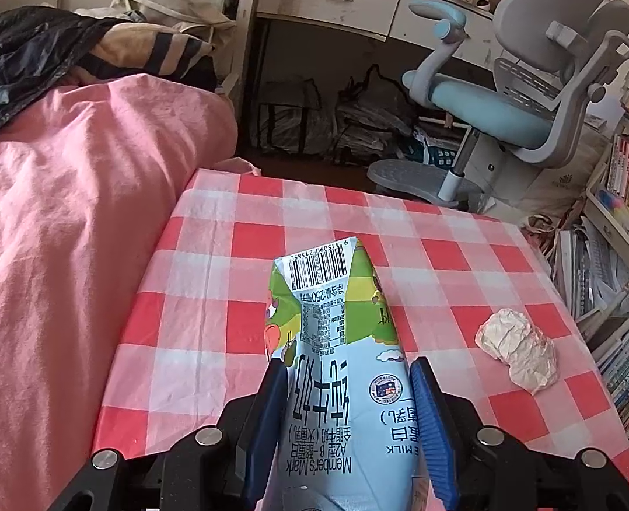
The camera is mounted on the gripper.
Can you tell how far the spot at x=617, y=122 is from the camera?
70.0 cm.
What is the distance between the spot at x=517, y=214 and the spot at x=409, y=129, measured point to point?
70.2 cm.
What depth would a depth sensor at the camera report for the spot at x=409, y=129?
147.2 cm.
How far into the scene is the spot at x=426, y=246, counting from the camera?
42.8 cm.
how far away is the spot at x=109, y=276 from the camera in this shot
27.6 cm.
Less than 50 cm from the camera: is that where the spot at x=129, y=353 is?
Yes.
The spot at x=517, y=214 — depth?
95.2 cm.
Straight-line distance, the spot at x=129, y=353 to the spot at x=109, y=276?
7.3 cm.
